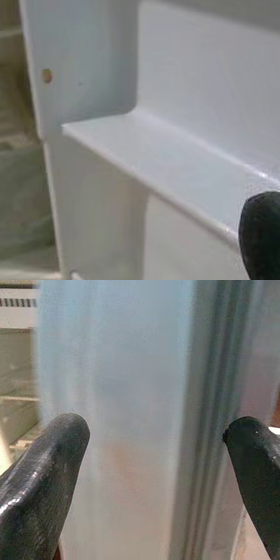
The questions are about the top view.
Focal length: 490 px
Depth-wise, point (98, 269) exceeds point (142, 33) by 155 millimeters.
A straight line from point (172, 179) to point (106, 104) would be 116 millimeters long.
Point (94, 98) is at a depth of 464 millimeters.
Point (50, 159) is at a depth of 485 millimeters.
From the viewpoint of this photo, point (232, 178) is 389 millimeters away.
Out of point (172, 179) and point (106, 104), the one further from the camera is point (106, 104).
